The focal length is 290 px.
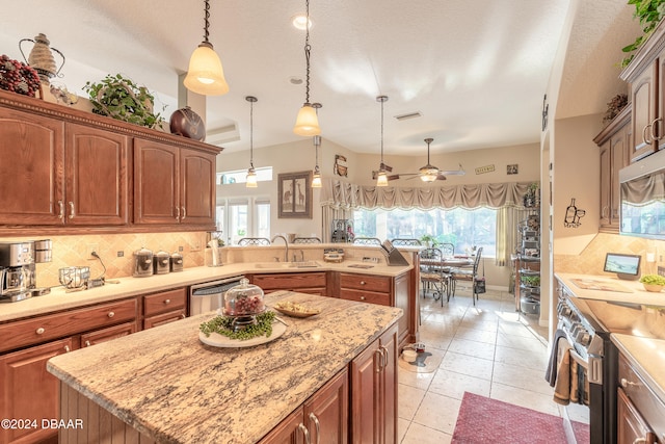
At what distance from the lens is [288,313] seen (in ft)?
5.43

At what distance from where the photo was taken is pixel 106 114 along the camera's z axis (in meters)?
2.57

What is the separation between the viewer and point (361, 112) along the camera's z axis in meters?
4.41

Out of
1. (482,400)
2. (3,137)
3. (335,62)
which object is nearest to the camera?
(3,137)

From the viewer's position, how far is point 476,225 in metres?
6.77

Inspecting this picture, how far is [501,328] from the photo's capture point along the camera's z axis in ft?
13.3

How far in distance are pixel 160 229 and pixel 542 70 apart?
14.1 feet

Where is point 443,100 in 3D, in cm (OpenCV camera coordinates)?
(150, -165, 392)

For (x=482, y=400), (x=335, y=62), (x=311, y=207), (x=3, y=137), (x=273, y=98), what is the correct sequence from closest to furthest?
(x=3, y=137)
(x=482, y=400)
(x=335, y=62)
(x=273, y=98)
(x=311, y=207)

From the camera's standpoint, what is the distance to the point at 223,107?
14.0 ft

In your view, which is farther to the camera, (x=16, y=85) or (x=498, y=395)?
(x=498, y=395)

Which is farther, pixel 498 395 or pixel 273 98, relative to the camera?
pixel 273 98

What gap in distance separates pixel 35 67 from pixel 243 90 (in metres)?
1.93

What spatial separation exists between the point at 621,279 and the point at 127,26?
4951 millimetres

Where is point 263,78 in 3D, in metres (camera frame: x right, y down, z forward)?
(-0.81, -1.67, 3.37)

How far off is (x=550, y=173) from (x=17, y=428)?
5.20 m

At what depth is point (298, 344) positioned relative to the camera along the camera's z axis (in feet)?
4.21

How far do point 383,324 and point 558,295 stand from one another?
240 cm

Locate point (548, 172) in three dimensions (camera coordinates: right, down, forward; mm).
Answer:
(2900, -671, 3891)

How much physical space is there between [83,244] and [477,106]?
493 centimetres

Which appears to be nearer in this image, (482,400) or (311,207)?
(482,400)

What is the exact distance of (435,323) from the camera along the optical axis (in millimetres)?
4230

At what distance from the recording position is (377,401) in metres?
1.48
